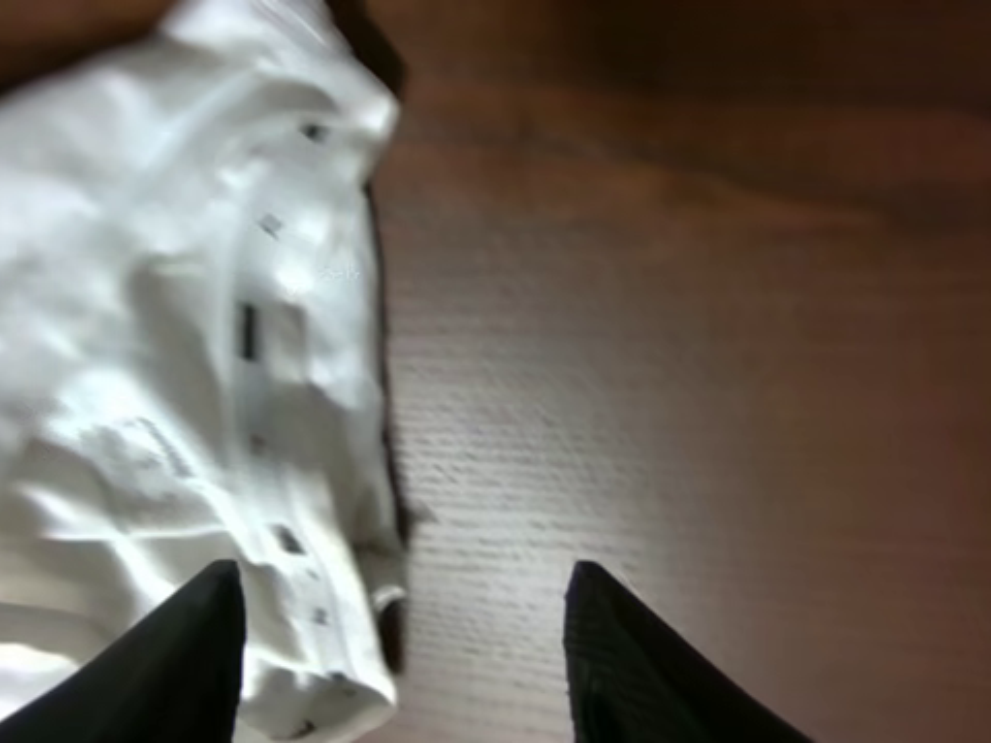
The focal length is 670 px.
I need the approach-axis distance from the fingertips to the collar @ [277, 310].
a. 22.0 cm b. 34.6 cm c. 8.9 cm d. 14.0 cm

c

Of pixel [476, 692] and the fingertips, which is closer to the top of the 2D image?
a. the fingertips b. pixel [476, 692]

a

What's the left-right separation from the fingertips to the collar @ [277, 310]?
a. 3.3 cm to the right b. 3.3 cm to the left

b

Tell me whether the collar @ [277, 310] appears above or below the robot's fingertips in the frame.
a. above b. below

a

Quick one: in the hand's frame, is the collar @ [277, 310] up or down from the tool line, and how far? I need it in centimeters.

1.4 cm up

